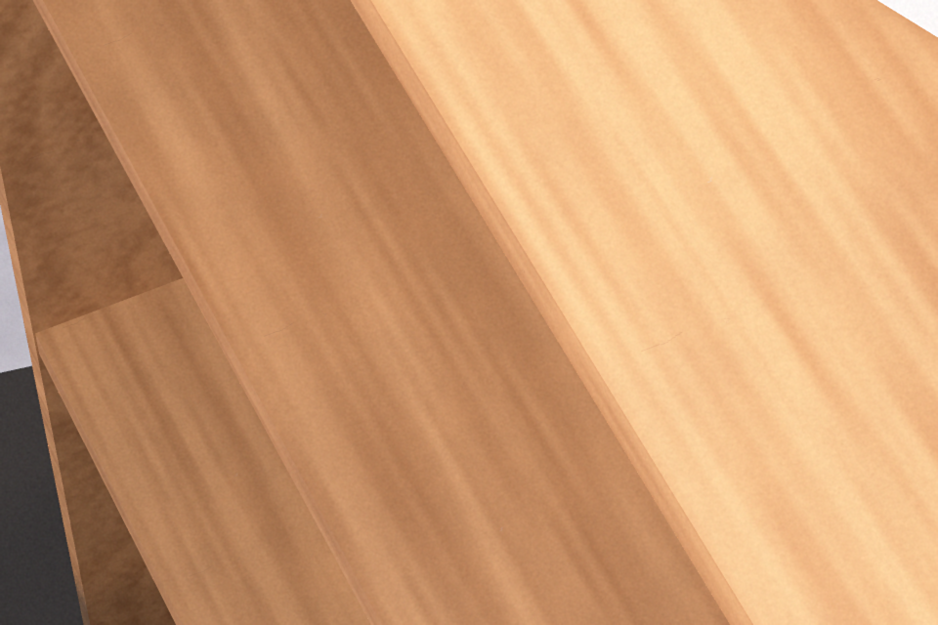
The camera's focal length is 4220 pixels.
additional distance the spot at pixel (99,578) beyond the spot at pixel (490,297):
29.7 centimetres
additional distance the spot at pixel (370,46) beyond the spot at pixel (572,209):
24.9 centimetres
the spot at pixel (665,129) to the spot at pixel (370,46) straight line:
24.7 centimetres
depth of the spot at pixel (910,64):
53.9 centimetres
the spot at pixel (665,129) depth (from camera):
53.4 centimetres
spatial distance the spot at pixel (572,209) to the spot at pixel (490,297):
21.2 centimetres
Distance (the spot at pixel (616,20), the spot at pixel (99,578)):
51.1 centimetres
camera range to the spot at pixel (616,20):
54.6 centimetres
